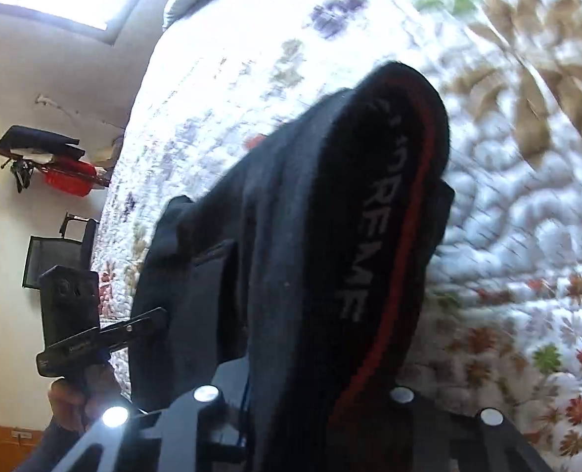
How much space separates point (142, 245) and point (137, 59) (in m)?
2.416

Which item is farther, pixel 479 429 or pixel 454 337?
pixel 454 337

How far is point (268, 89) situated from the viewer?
292 millimetres

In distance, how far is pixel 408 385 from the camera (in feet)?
0.428

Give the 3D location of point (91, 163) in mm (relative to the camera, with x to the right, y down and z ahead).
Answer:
(-1794, -694, 2262)

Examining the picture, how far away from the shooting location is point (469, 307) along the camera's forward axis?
0.397 feet

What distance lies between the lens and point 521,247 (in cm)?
10.5

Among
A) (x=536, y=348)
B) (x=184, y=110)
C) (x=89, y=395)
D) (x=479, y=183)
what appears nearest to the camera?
(x=536, y=348)

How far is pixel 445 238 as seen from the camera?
134 mm

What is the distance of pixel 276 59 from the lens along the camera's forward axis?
302mm

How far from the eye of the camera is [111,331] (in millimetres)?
234

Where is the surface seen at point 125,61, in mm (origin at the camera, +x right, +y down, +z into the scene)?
(-1429, -1540, 2017)

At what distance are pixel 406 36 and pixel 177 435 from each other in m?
0.247

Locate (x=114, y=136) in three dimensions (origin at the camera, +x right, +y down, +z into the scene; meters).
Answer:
(-1.813, -1.062, 2.633)

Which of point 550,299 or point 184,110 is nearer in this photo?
point 550,299

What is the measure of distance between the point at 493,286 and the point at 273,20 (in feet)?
1.420

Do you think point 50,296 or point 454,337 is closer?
point 454,337

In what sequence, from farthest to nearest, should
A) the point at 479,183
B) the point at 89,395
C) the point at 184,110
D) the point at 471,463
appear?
1. the point at 184,110
2. the point at 89,395
3. the point at 479,183
4. the point at 471,463

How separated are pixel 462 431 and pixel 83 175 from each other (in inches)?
110.25

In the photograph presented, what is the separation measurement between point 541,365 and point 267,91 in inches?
12.44

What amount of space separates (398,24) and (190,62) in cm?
74.0

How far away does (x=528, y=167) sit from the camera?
0.338 ft

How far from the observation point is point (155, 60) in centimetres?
124.0
